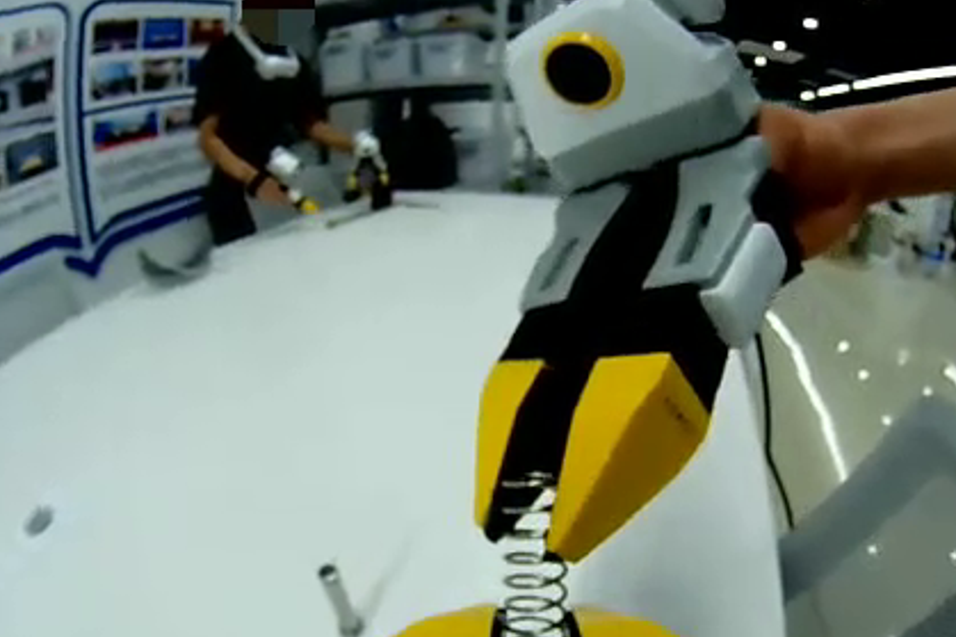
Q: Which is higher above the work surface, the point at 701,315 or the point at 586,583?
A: the point at 701,315
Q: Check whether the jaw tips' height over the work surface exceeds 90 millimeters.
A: yes
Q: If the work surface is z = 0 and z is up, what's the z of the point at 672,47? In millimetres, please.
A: 287 millimeters
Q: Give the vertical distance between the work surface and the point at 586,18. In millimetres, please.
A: 294 millimeters
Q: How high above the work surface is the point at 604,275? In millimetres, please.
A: 213 millimeters
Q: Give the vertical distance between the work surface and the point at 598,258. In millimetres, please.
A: 217 millimeters
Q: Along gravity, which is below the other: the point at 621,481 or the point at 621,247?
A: the point at 621,481
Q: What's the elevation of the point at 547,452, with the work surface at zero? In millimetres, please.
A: 179 millimeters
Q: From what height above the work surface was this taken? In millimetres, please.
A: 258 millimeters
